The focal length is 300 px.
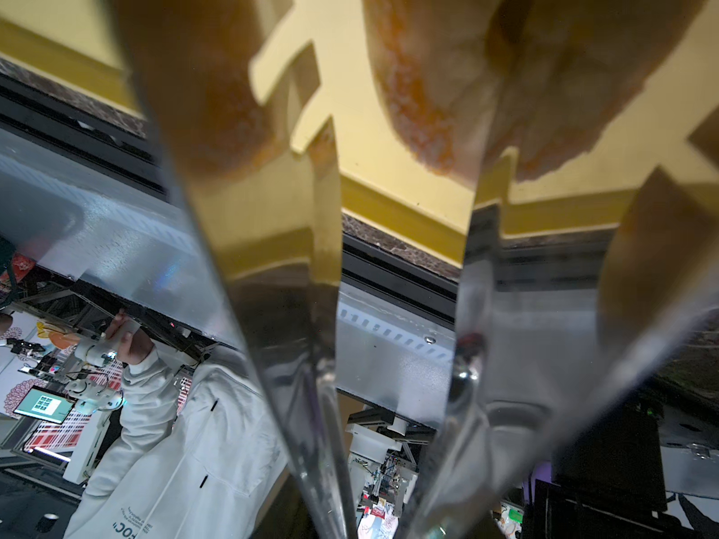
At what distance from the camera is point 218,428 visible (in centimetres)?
82.3

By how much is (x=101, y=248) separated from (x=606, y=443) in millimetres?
526

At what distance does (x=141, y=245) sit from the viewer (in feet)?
1.06

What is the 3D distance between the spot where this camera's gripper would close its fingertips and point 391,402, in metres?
0.49

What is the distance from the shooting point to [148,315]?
0.64 m

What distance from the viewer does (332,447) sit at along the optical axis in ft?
0.25

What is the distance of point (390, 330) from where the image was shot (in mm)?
273

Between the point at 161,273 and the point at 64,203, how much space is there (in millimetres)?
109

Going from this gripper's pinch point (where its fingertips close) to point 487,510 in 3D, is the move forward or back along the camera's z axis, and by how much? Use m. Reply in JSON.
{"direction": "back", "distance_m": 0.032}

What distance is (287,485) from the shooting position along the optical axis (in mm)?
70

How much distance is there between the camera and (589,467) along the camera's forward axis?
188mm

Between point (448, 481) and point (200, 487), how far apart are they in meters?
0.96

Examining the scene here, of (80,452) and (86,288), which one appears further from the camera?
(80,452)

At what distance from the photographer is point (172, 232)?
0.871 ft

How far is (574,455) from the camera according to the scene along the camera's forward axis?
0.20m

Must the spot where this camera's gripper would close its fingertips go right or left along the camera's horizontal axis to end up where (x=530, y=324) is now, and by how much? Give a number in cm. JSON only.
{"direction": "right", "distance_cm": 7.1}

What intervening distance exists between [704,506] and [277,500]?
0.796 ft

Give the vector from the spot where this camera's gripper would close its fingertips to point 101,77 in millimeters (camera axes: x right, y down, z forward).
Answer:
(-110, -126, 36)

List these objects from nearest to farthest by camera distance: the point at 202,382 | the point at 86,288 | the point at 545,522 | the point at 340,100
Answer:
the point at 340,100 < the point at 545,522 < the point at 86,288 < the point at 202,382

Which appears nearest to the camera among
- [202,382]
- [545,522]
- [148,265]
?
[545,522]

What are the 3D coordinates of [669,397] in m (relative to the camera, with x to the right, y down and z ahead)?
(0.195, 0.075, 0.178)

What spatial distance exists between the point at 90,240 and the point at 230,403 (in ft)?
1.97

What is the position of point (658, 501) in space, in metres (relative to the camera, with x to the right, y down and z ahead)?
(0.175, 0.126, 0.164)

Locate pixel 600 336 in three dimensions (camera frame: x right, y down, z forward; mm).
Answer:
(103, 27, 123)

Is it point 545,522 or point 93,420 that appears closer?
point 545,522

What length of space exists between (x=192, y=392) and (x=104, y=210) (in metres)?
0.72
